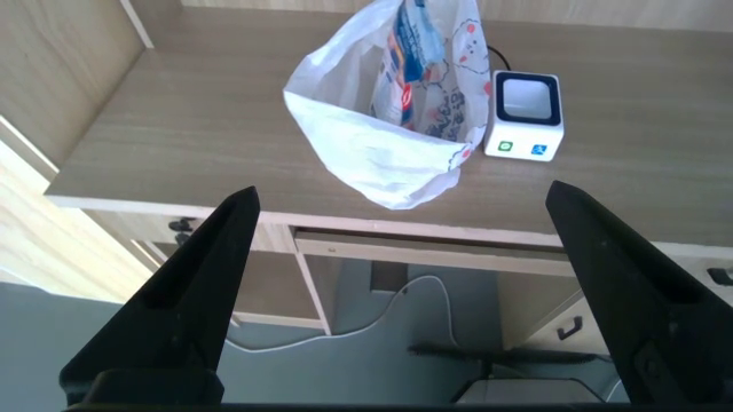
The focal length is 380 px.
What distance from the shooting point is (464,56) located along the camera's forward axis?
0.525 meters

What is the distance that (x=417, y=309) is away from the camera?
1.147m

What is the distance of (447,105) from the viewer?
1.857 ft

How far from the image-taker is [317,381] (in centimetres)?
104.6

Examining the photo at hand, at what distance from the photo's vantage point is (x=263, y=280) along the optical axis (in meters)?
1.071

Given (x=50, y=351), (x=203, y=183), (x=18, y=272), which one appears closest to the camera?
(x=203, y=183)

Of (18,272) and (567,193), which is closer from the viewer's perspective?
(567,193)

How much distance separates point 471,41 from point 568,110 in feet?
0.685

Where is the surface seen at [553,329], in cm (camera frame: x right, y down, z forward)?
(41.7, 25.8, 83.9)

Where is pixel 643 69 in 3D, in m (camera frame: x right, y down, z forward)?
(0.488, -0.256, 0.660)

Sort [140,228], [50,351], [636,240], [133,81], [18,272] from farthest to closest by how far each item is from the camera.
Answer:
[50,351]
[18,272]
[133,81]
[140,228]
[636,240]

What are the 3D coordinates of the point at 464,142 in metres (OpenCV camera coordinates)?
(0.119, -0.087, 0.458)

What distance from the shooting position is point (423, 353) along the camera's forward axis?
1.083 m

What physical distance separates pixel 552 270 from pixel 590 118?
249 millimetres

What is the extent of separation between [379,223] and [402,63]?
0.203 metres

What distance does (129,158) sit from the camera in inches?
21.14

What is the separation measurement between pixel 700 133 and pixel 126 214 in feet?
2.880

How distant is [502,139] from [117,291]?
3.508ft

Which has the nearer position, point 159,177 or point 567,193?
point 567,193

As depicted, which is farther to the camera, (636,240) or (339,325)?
(339,325)

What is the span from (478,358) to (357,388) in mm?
351

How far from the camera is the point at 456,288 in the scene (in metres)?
1.184

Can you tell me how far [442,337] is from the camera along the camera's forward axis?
43.55 inches
